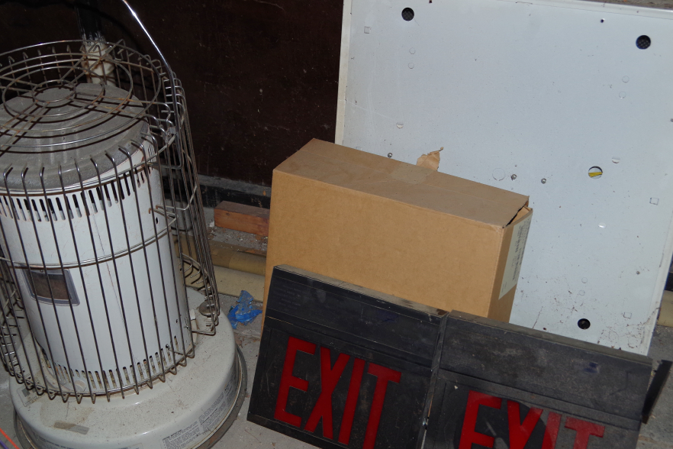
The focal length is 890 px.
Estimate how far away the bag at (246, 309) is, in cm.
179.6
